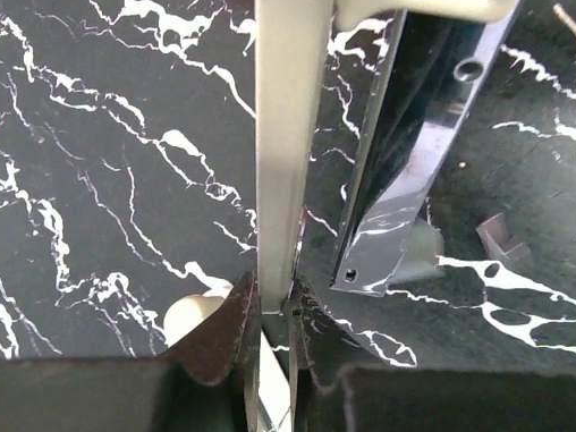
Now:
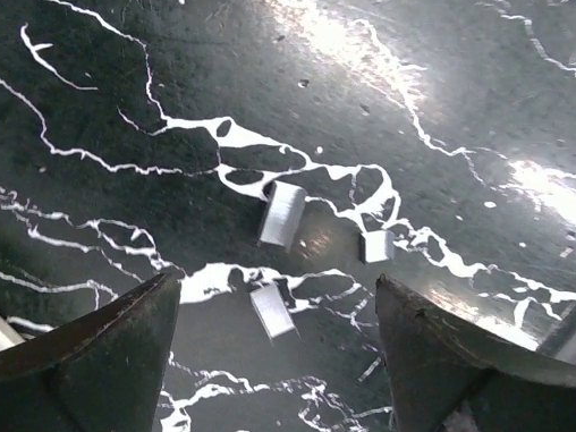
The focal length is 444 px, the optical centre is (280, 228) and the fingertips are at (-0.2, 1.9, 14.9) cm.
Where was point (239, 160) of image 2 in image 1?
[505, 301]
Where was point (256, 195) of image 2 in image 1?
[520, 337]
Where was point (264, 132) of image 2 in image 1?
[535, 278]
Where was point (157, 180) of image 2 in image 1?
[425, 307]
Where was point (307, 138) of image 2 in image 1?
out of view
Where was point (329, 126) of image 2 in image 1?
out of view
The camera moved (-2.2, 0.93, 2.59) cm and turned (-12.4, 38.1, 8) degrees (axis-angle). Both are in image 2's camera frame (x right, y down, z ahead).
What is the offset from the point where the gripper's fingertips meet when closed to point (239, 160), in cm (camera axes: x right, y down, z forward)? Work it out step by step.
In image 1: (505, 301)
Lens distortion: small
Corrected for the turn = (505, 301) rotated by (12.4, -38.1, -8) degrees = (192, 190)
Disparity in x = 192 - 239 = -47 px
Pixels from centre = 192 - 280 = -88 px
Depth = (focal length * move right - pixels from centre * move ahead) / disparity = (444 * (-2.2) - (-88) * 2.59) / (-47) = (-976.8 - (-227.92)) / (-47) = -748.88 / (-47) = 15.9 cm
Right of the camera = (x - centre x) * depth / focal length = (239 - 280) * 15.9 / 444 = -1.5 cm
Down from the camera = (y - centre y) * depth / focal length = (160 - 228) * 15.9 / 444 = -2.4 cm
Offset = (right, down, depth) - fingertips = (-1.5, -2.4, 15.9) - (-0.2, 1.9, 14.9) = (-1.3, -4.3, 1.0) cm
Between the fingers? no
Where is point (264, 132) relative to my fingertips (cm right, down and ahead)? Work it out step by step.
In image 1: (535, 278)
Lens distortion: small
Corrected for the turn = (535, 278) rotated by (12.4, -38.1, -8) degrees = (213, 166)
Disparity in x = 213 - 264 = -51 px
Pixels from centre = 213 - 280 = -67 px
Depth = (focal length * move right - pixels from centre * move ahead) / disparity = (444 * (-2.2) - (-67) * 2.59) / (-51) = (-976.8 - (-173.53)) / (-51) = -803.27 / (-51) = 15.8 cm
Right of the camera = (x - centre x) * depth / focal length = (264 - 280) * 15.8 / 444 = -0.6 cm
Down from the camera = (y - centre y) * depth / focal length = (132 - 228) * 15.8 / 444 = -3.4 cm
Offset = (right, down, depth) - fingertips = (-0.6, -3.4, 15.8) - (-0.2, 1.9, 14.9) = (-0.4, -5.3, 0.9) cm
Between the fingers? no
